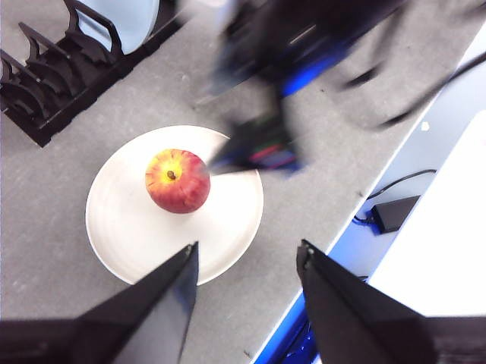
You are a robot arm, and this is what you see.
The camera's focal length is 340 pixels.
How wide is the apple at x=178, y=185 where the fingers would close on it? [cm] Tell me briefly.
From the image, the width of the apple at x=178, y=185 is estimated at 6.8 centimetres.

how far between the apple at x=178, y=185 and the plate at x=134, y=235
[cm] Tell me briefly.
As the crow flies, the apple at x=178, y=185 to the plate at x=134, y=235 is 9.6 centimetres.

